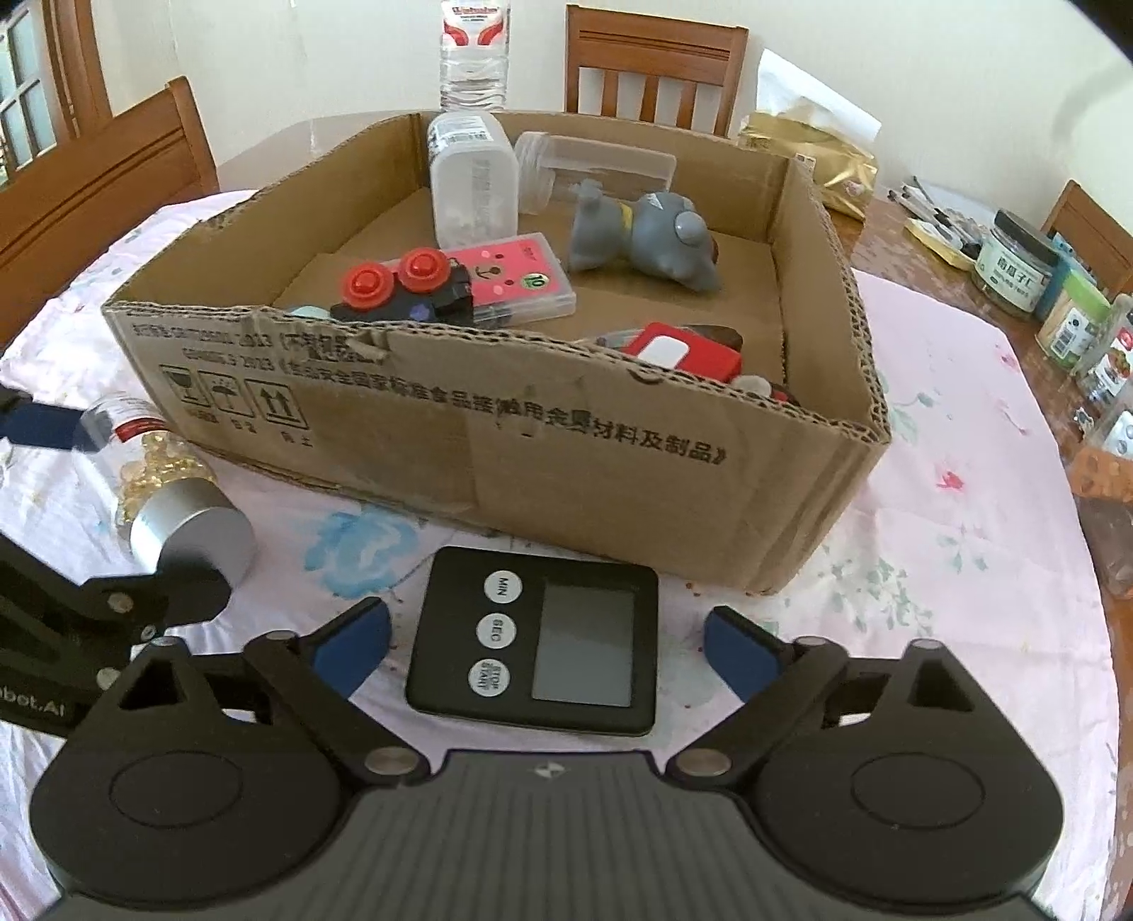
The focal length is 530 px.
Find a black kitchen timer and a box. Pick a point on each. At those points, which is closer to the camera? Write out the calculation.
Black kitchen timer: pixel (521, 641), depth ≈ 14.3 cm
Box: pixel (532, 433), depth ≈ 12.2 cm
Compare the depths: 12.2 < 14.3
Closer: box
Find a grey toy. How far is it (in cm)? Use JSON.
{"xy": [658, 232], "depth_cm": 21.2}
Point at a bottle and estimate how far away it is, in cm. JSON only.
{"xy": [474, 40], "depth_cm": 32.7}
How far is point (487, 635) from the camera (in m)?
0.143
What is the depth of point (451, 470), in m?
0.143
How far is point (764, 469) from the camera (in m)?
0.109
